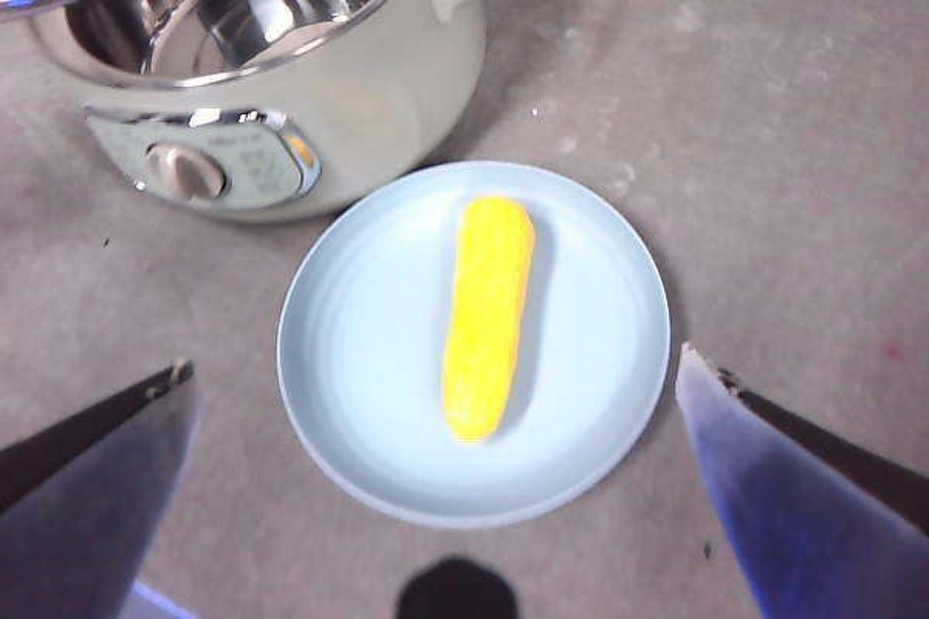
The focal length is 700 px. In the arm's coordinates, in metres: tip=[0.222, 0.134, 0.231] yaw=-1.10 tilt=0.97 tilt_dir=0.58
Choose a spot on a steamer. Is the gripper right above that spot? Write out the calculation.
Steamer: at (372, 93)
Where the gripper would land: (513, 576)
Offset right in the picture ≈ -0.057 m
Offset up in the picture ≈ 0.208 m
Picture right, in the arm's axes = (cos(yaw), sin(yaw)) = (cos(-1.10), sin(-1.10)) = (0.454, -0.891)
Picture up, in the arm's axes = (-sin(yaw), cos(yaw)) = (0.891, 0.454)
Move = offset right × picture right + offset up × picture up = -0.057 × (0.454, -0.891) + 0.208 × (0.891, 0.454) = (0.159, 0.145) m
Goal = tip + move = (0.222, 0.134) + (0.159, 0.145) = (0.381, 0.279) m
Length of the move = √(0.159² + 0.145²) = 0.215 m
Lined up (within 0.02 m)? 0.215 ≥ 0.02, so no
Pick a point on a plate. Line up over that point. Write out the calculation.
Plate: at (356, 341)
Where the gripper would land: (513, 576)
Offset right in the picture ≈ -0.080 m
Offset up in the picture ≈ 0.116 m
Picture right, in the arm's axes = (cos(yaw), sin(yaw)) = (cos(-1.10), sin(-1.10)) = (0.454, -0.891)
Picture up, in the arm's axes = (-sin(yaw), cos(yaw)) = (0.891, 0.454)
Move = offset right × picture right + offset up × picture up = -0.080 × (0.454, -0.891) + 0.116 × (0.891, 0.454) = (0.067, 0.124) m
Goal = tip + move = (0.222, 0.134) + (0.067, 0.124) = (0.289, 0.258) m
Length of the move = √(0.067² + 0.124²) = 0.141 m
Lined up before the move (within 0.02 m)? 0.141 ≥ 0.02, so no
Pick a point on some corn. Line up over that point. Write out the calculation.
Corn: at (488, 316)
Where the gripper would land: (513, 576)
Offset right in the picture ≈ -0.005 m
Offset up in the picture ≈ 0.107 m
Picture right, in the arm's axes = (cos(yaw), sin(yaw)) = (cos(-1.10), sin(-1.10)) = (0.454, -0.891)
Picture up, in the arm's axes = (-sin(yaw), cos(yaw)) = (0.891, 0.454)
Move = offset right × picture right + offset up × picture up = -0.005 × (0.454, -0.891) + 0.107 × (0.891, 0.454) = (0.093, 0.053) m
Goal = tip + move = (0.222, 0.134) + (0.093, 0.053) = (0.315, 0.187) m
Length of the move = √(0.093² + 0.053²) = 0.107 m
Lined up before the move (within 0.02 m)? 0.107 ≥ 0.02, so no
